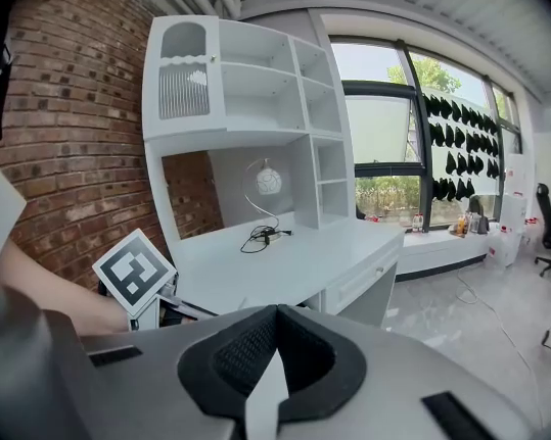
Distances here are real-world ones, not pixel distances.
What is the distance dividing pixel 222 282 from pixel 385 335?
19.32 inches

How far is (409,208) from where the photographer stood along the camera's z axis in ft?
4.809

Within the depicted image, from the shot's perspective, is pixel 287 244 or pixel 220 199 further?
pixel 220 199

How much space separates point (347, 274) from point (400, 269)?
1.315 metres

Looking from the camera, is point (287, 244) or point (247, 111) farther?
point (247, 111)

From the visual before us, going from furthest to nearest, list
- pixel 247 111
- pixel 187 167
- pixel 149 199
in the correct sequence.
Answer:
pixel 187 167, pixel 247 111, pixel 149 199

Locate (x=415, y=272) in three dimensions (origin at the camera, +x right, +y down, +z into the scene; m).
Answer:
(1.425, 0.512, 1.188)

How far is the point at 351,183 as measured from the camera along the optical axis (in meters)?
0.956

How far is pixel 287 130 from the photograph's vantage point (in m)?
0.669

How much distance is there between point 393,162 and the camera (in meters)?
1.270

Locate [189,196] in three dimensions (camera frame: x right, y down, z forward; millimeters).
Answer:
(-587, -166, 980)

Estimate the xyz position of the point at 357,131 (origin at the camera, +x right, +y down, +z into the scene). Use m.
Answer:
(0.850, -0.945, 1.395)

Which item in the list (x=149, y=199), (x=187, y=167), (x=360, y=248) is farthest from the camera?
(x=187, y=167)

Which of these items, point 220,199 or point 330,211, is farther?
point 220,199

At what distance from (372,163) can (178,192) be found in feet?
5.382

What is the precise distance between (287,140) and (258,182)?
31.4cm

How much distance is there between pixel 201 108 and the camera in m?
0.479

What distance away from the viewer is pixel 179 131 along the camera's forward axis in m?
0.456

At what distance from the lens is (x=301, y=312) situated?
8.8 cm

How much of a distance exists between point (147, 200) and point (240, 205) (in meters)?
0.755

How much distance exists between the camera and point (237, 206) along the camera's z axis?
1336 mm

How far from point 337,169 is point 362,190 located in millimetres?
818

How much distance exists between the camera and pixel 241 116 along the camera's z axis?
2.577 feet
